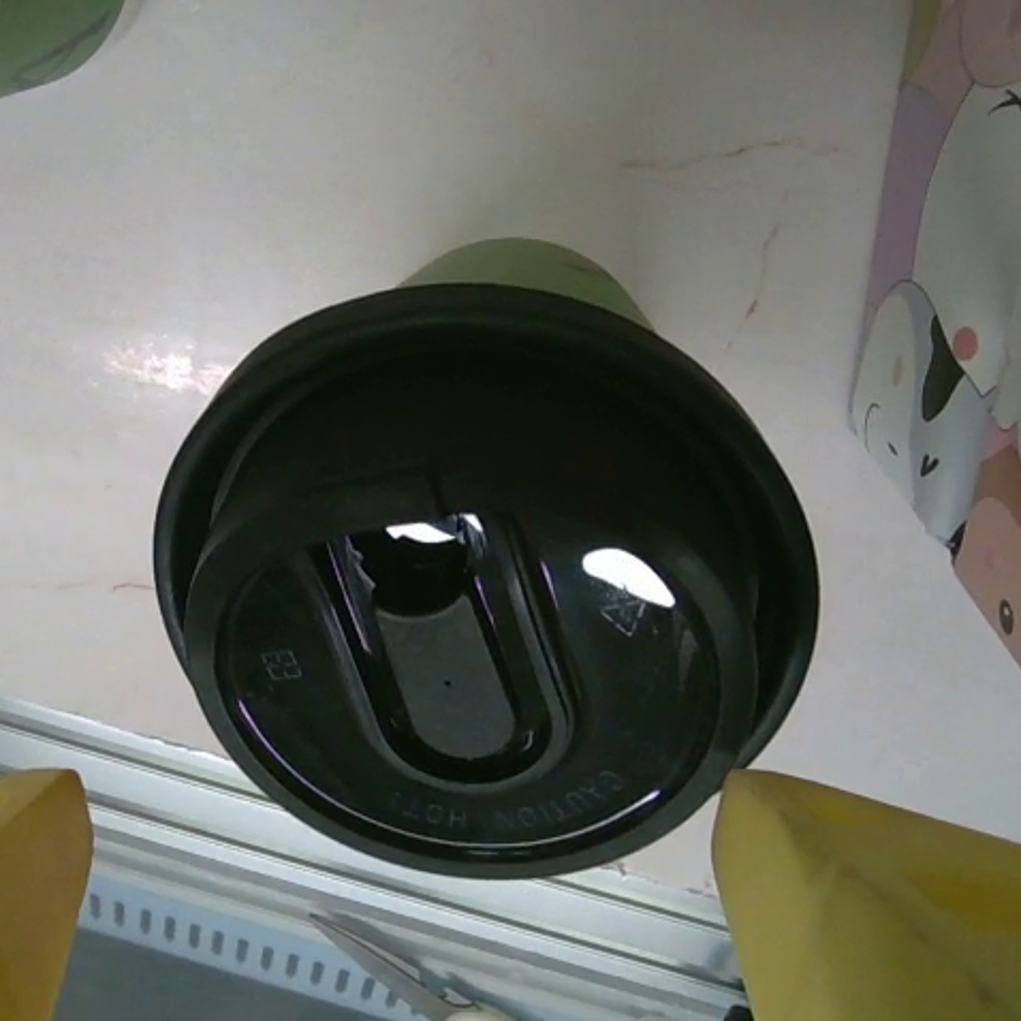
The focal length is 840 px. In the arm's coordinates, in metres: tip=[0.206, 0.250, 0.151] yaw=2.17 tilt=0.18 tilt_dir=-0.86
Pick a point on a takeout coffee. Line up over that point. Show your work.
Takeout coffee: pixel (485, 579)
Going straight down, the gripper lands at: (422, 726)
Offset right in the picture ≈ 0.007 m
Offset up in the picture ≈ 0.023 m
Picture right, in the arm's axes = (cos(yaw), sin(yaw)) = (cos(2.17), sin(2.17)) = (-0.564, 0.826)
Picture up, in the arm's axes = (-sin(yaw), cos(yaw)) = (-0.826, -0.564)
Move = offset right × picture right + offset up × picture up = 0.007 × (-0.564, 0.826) + 0.023 × (-0.826, -0.564) = (-0.023, -0.007) m
Goal = tip + move = (0.206, 0.250) + (-0.023, -0.007) = (0.183, 0.243) m
Length of the move = √((-0.023)² + (-0.007)²) = 0.024 m
Lined up to begin with (within 0.02 m)? 0.024 ≥ 0.02, so no
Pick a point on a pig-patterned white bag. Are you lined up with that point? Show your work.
Pig-patterned white bag: pixel (990, 319)
Going straight down, the gripper lands at: (422, 726)
Offset right in the picture ≈ 0.079 m
Offset up in the picture ≈ 0.040 m
Picture right, in the arm's axes = (cos(yaw), sin(yaw)) = (cos(2.17), sin(2.17)) = (-0.564, 0.826)
Picture up, in the arm's axes = (-sin(yaw), cos(yaw)) = (-0.826, -0.564)
Move = offset right × picture right + offset up × picture up = 0.079 × (-0.564, 0.826) + 0.040 × (-0.826, -0.564) = (-0.078, 0.043) m
Goal = tip + move = (0.206, 0.250) + (-0.078, 0.043) = (0.128, 0.293) m
Length of the move = √((-0.078)² + 0.043²) = 0.089 m
Lined up (within 0.02 m)? 0.089 ≥ 0.02, so no
